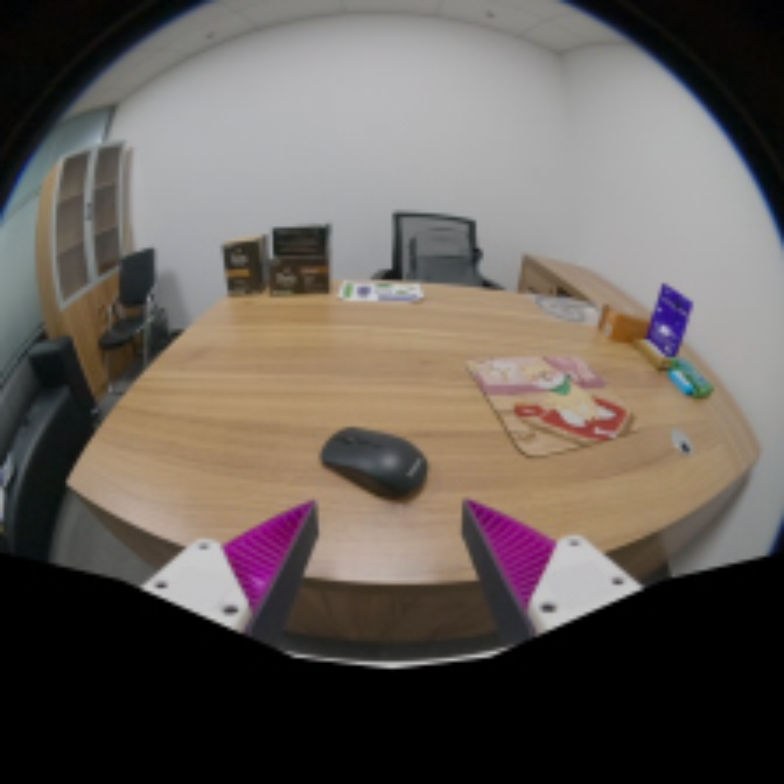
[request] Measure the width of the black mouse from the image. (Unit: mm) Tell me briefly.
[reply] The real-world width of the black mouse is close to 52 millimetres.
